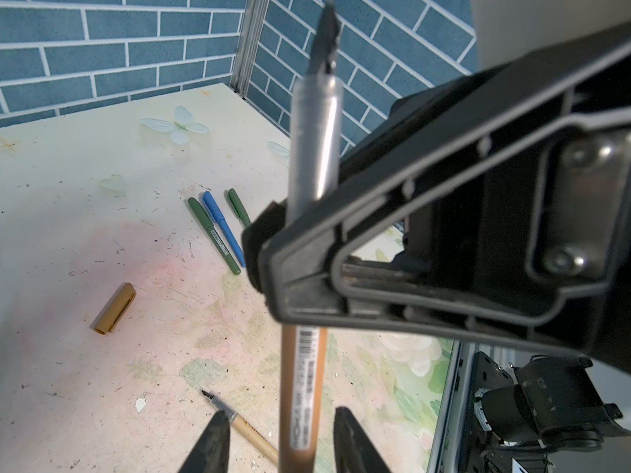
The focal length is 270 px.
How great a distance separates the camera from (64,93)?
39.2cm

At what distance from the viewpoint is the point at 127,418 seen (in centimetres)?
22.7

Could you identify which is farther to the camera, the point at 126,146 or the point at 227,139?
the point at 227,139

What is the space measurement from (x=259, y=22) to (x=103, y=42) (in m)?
0.341

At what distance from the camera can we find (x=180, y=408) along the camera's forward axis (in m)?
0.252

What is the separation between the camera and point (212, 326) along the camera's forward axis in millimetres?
317

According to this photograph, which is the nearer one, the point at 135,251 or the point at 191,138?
the point at 135,251

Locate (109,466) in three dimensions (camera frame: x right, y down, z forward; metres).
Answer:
(-0.181, 0.188, 0.202)

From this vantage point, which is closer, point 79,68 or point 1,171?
point 1,171

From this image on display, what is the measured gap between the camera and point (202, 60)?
0.589m

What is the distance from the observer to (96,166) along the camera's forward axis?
0.371m

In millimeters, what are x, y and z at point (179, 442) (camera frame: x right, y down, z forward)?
(-132, 187, 236)

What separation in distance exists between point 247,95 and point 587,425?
829mm

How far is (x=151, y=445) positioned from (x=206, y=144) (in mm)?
450

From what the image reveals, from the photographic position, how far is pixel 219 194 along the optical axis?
1.474ft

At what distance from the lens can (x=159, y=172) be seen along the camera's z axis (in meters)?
0.417

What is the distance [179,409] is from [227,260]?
0.183m
